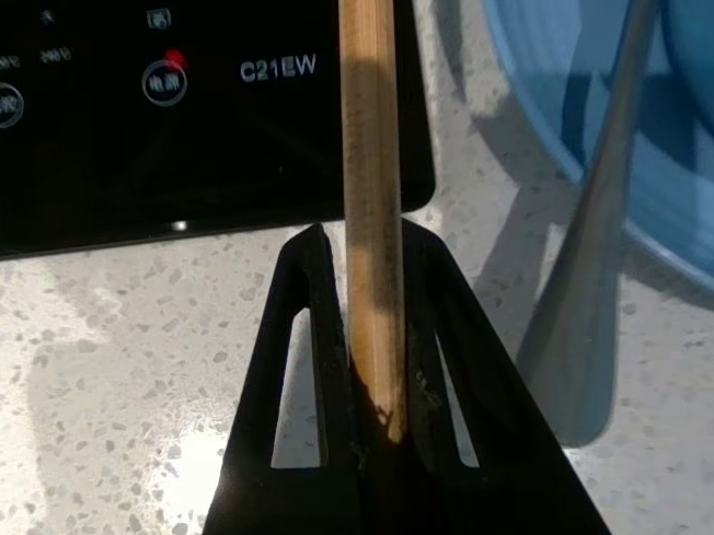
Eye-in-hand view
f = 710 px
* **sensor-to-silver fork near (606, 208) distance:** 0.179 m
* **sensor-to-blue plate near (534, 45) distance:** 0.188 m
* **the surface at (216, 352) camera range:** 0.194 m
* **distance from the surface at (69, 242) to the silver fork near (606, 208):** 0.143 m
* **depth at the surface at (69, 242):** 0.194 m
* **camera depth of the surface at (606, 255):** 0.184 m
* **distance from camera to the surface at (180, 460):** 0.191 m
